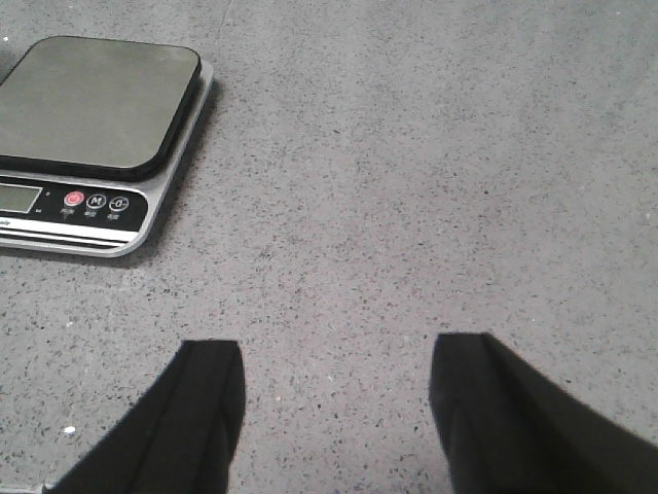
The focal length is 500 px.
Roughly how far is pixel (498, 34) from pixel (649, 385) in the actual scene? 14.4 in
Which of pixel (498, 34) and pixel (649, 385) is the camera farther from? pixel (498, 34)
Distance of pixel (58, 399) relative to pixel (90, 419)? 0.9 in
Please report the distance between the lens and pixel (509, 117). 17.0 in
